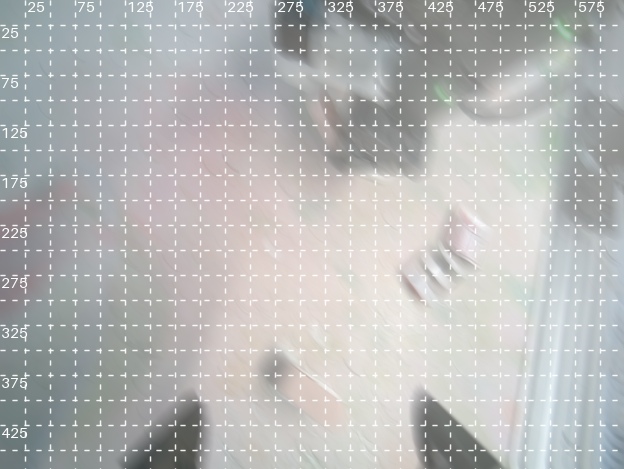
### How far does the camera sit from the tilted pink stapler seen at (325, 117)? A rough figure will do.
26 cm

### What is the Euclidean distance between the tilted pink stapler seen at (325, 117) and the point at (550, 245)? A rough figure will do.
32 cm

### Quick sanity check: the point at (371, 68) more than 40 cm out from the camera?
No

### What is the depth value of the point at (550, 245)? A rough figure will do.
34 cm

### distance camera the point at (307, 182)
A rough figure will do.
30 cm

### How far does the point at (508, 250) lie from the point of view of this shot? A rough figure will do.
32 cm

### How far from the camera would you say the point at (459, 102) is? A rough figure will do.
17 cm

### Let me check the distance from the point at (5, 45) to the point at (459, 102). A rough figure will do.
44 cm

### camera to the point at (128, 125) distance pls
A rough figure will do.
28 cm

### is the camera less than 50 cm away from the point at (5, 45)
Yes

